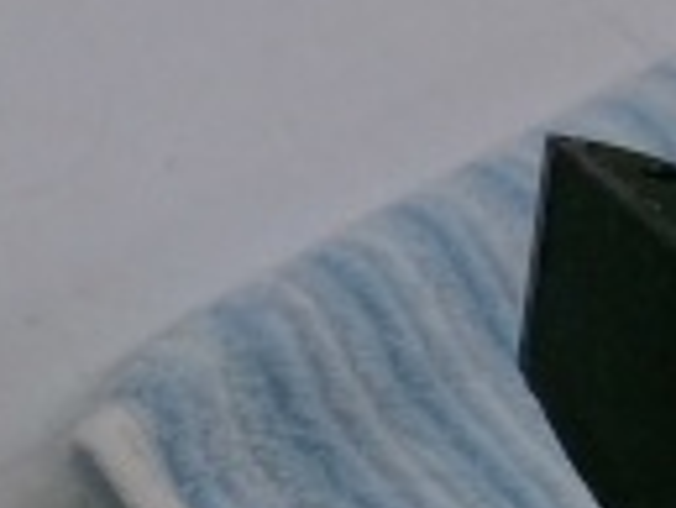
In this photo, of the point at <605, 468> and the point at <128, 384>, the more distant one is the point at <128, 384>.
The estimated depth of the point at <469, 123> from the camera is 22.6 centimeters.
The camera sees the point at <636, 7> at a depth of 27.1 centimeters.
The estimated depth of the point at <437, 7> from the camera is 24.3 centimeters.
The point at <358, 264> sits 19.0 centimeters from the camera.
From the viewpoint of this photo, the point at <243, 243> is 18.6 centimeters away.
